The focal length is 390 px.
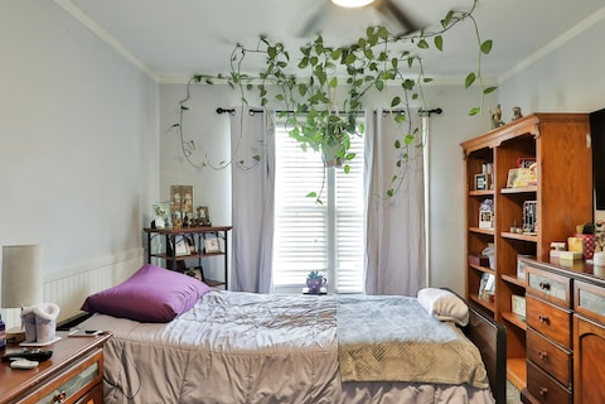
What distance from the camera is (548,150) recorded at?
244 centimetres

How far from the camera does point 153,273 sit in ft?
8.78

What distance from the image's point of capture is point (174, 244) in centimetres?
344

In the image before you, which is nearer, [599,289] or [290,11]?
[599,289]

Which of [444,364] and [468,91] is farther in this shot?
[468,91]

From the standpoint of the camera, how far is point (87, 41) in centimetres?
277

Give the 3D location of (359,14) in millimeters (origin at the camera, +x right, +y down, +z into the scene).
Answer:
(383, -1239, 2530)

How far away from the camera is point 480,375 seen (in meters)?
1.85

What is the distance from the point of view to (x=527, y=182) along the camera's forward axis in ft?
9.18

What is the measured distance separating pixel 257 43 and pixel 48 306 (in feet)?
7.42

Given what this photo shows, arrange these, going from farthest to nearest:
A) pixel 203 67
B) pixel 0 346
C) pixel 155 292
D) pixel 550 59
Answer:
pixel 203 67
pixel 550 59
pixel 155 292
pixel 0 346

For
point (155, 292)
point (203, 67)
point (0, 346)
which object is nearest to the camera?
point (0, 346)

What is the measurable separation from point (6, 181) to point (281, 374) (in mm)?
1717

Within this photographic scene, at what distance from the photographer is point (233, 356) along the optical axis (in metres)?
1.99

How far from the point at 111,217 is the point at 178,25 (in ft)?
4.99

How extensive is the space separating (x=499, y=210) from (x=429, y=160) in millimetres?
992

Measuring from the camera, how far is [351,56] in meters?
2.45

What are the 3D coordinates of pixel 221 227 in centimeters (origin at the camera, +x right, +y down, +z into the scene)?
(-74, 23, 364)

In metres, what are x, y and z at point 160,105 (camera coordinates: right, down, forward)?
(-1.42, -0.97, 3.98)

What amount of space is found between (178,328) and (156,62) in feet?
8.12

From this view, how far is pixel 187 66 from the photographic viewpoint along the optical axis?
3657 millimetres

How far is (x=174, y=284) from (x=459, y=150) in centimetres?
299

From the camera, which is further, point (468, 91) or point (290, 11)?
point (468, 91)
